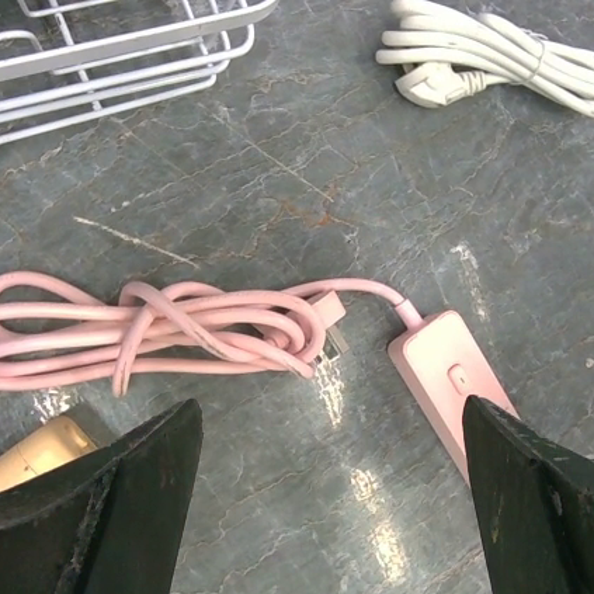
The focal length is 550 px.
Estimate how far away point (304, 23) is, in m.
0.325
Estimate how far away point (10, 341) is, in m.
0.254
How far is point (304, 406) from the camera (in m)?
0.322
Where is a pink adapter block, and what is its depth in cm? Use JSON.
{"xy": [438, 358], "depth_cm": 31.9}
